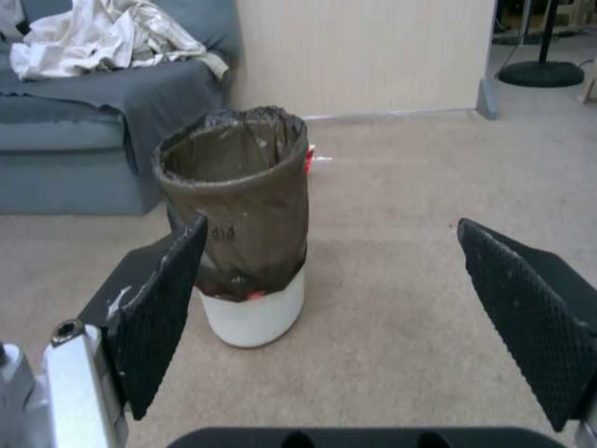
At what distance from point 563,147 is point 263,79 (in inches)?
46.25

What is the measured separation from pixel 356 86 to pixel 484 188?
0.727 meters

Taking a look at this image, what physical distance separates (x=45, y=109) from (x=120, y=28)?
15.16 inches

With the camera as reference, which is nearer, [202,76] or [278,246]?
[278,246]

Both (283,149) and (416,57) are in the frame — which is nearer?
(283,149)

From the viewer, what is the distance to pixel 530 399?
0.409 meters

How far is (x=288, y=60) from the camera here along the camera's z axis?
139.1 cm

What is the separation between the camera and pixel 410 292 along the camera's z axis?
1.903ft

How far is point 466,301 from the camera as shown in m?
0.549

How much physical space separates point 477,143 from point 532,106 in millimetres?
496

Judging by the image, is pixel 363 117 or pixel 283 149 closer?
pixel 283 149

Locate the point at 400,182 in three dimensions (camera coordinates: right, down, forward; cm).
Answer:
(31.1, -10.7, 92.4)

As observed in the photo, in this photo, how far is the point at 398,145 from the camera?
44.43 inches

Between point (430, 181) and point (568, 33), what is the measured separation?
277.3 cm

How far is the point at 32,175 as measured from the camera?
91.3 centimetres

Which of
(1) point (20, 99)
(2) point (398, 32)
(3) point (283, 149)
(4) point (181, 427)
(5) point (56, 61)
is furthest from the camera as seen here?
(2) point (398, 32)

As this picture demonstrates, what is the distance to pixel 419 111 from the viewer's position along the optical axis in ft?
4.586

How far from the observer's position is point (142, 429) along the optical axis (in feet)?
1.402

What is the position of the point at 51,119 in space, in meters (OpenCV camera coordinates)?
(-0.665, -0.222, 0.816)

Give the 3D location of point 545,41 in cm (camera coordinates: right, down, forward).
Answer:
(131.7, -75.1, 160.8)

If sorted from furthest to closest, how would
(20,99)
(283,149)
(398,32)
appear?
(398,32), (20,99), (283,149)

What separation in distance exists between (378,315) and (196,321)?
335mm

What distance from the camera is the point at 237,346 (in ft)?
1.660
